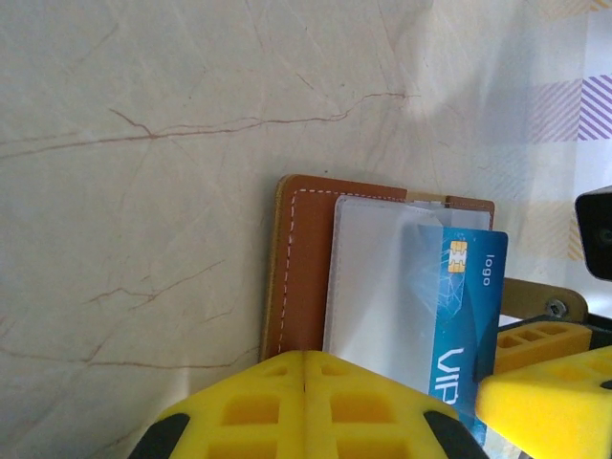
the brown leather wallet near column 304, row 259 depth from viewpoint (millimetres): 91
point-to-point distance the blue credit card near column 469, row 306–the brown leather wallet near column 304, row 259 (millimetres): 73
camera-to-blue credit card near column 469, row 306 distance (millimetres): 131
distance camera to the surface at column 142, row 143 (millimetres): 66
distance from camera to the surface at column 138, row 42 (millimetres): 63
the surface at column 489, row 271 depth from viewpoint (millimetres): 135
the surface at column 371, row 43/the surface at column 230, row 353 farther from lens: surface at column 371, row 43
